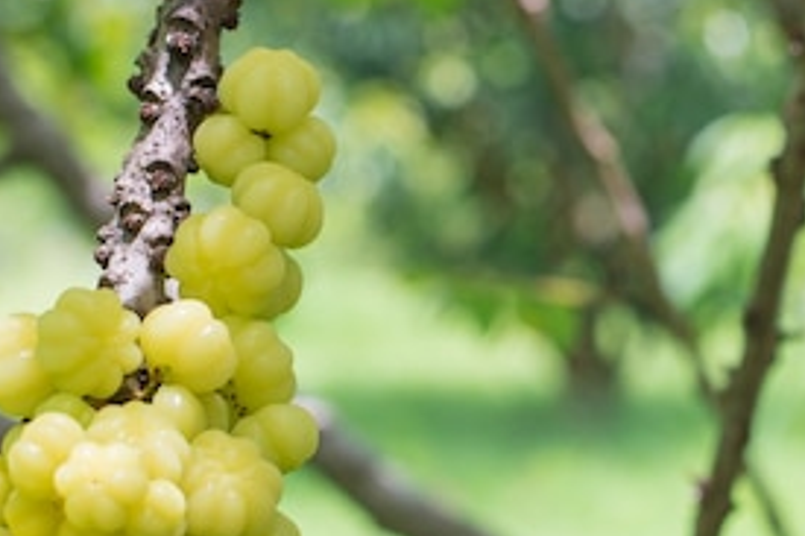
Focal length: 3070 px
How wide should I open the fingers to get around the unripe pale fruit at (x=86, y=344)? 0.7 inches wide.
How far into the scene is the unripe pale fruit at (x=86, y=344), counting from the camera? Its depth is about 20.0 inches.
